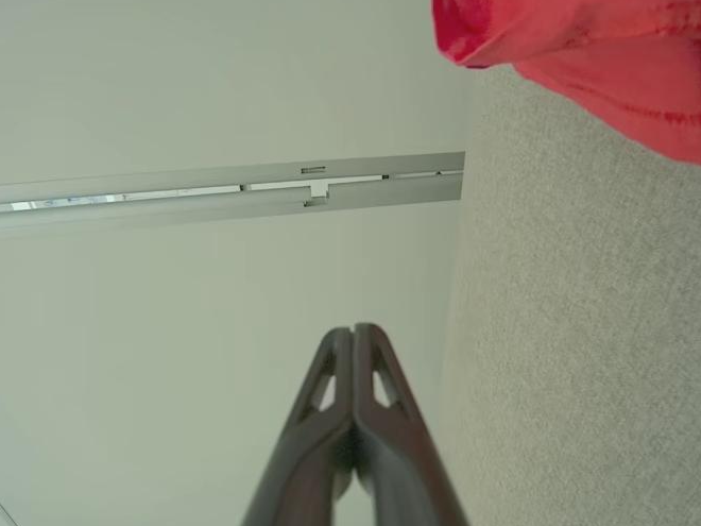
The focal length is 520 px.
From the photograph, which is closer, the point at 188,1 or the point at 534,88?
the point at 534,88

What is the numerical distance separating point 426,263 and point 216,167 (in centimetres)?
35.8

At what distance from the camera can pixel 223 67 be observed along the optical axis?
678mm

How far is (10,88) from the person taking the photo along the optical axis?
656 mm

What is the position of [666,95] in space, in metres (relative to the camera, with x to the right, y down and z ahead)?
(0.079, -0.042, 0.135)

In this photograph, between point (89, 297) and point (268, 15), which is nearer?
point (268, 15)

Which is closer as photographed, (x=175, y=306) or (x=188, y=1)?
(x=188, y=1)

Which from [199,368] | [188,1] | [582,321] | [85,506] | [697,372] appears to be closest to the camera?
[697,372]

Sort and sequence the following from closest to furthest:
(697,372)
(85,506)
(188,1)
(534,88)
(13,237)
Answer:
1. (697,372)
2. (534,88)
3. (188,1)
4. (13,237)
5. (85,506)

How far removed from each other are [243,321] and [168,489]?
1.624ft

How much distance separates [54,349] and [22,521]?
562 mm

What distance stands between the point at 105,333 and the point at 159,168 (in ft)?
1.006

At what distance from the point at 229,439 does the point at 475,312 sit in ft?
2.569

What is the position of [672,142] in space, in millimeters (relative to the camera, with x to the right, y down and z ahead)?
(87, -32, 145)

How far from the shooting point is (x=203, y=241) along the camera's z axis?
0.795 metres

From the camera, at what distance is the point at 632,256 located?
0.668 ft

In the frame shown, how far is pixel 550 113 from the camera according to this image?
0.264 m

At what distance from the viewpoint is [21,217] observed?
726 millimetres

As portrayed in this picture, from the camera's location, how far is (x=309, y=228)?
80.6cm

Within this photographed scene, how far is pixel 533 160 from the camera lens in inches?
11.28

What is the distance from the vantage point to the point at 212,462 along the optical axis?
3.503 feet

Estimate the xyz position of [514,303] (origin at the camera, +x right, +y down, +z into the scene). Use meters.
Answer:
(0.098, 0.025, 0.318)

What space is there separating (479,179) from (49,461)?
1.041m
